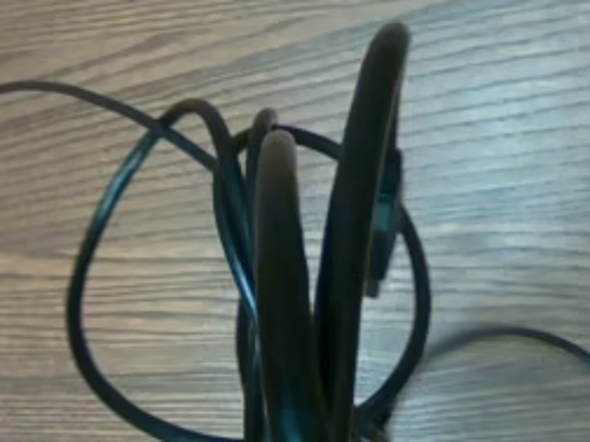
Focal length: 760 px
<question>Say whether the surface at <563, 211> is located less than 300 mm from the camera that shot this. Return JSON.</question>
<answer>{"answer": false}</answer>
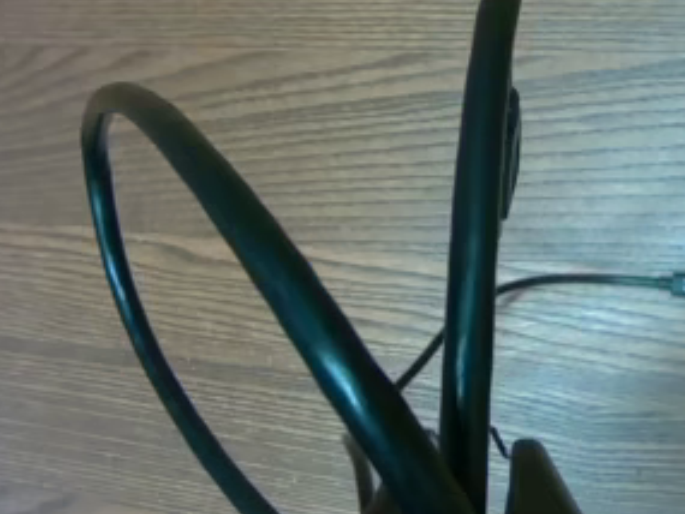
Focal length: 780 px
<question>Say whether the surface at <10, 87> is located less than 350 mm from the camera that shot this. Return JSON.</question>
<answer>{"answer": false}</answer>
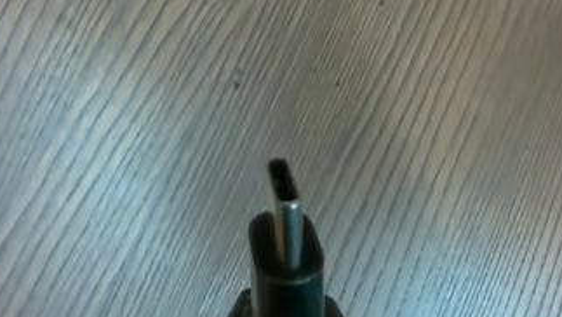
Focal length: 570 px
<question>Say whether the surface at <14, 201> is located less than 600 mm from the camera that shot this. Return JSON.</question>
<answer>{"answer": true}</answer>
